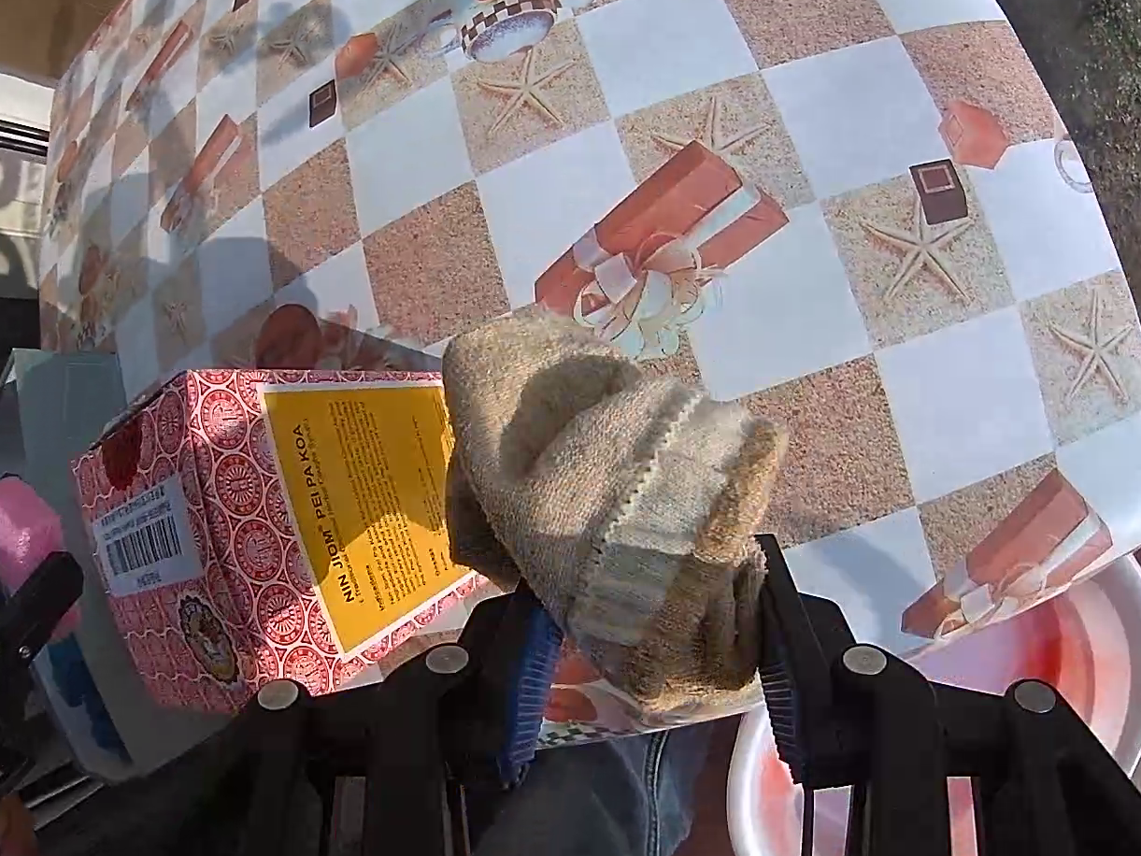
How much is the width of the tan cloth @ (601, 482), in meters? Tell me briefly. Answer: The real width of the tan cloth @ (601, 482) is roughly 0.060 m.
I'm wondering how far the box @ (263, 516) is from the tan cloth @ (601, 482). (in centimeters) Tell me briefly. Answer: The distance of the tan cloth @ (601, 482) from the box @ (263, 516) is about 8.0 cm.
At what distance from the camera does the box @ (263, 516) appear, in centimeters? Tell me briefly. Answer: The range from the camera to the box @ (263, 516) is 10.4 cm.
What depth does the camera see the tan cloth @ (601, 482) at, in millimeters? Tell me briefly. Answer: From the viewpoint of this photo, the tan cloth @ (601, 482) is 92 mm away.
